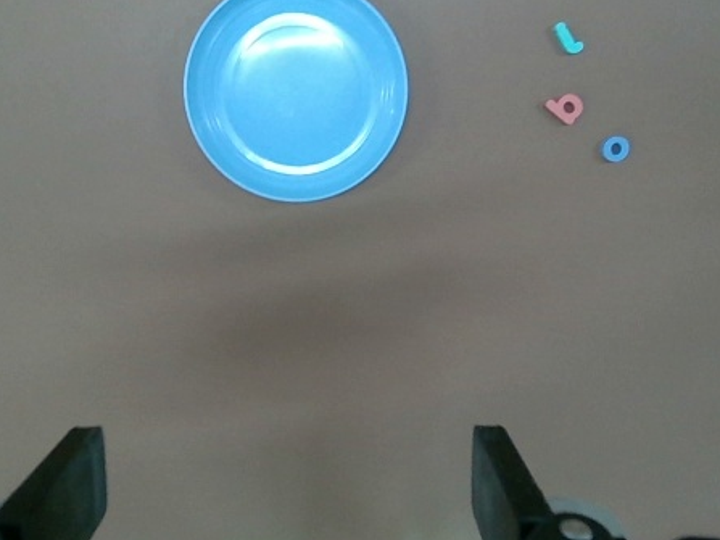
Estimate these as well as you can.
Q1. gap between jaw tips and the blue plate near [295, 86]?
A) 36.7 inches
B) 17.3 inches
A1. B

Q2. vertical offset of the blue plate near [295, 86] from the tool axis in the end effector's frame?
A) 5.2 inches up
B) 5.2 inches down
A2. A

